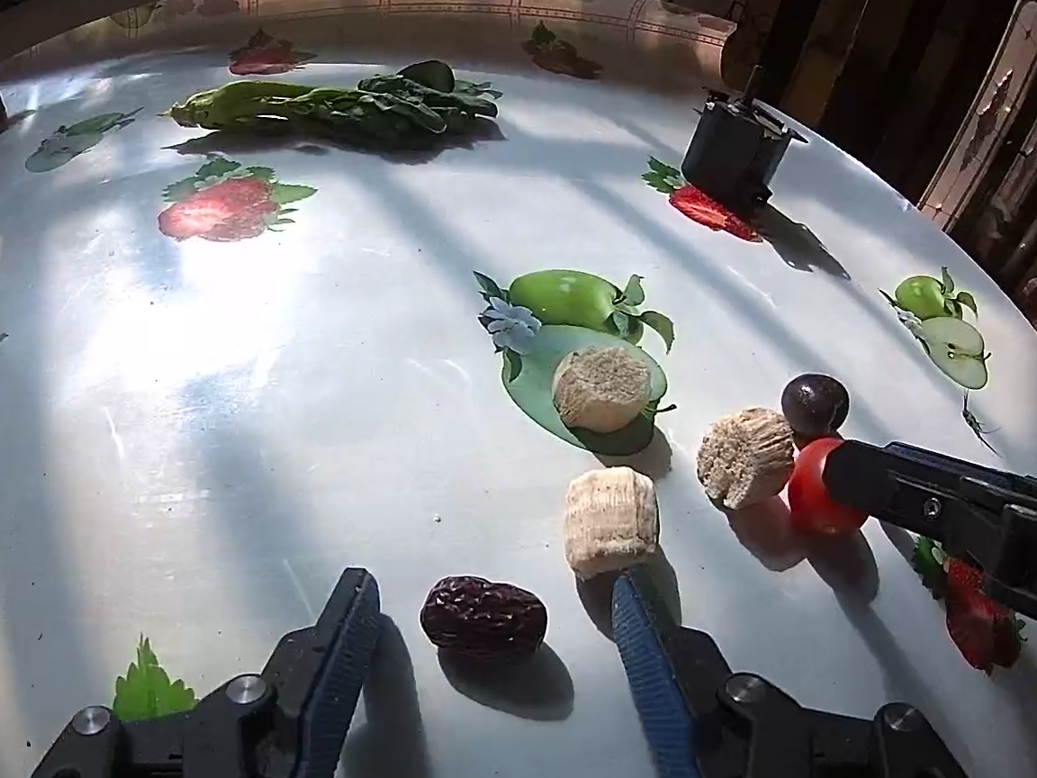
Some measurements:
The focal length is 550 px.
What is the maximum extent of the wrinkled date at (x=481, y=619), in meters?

0.026 m

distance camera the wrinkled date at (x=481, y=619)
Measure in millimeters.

109 mm

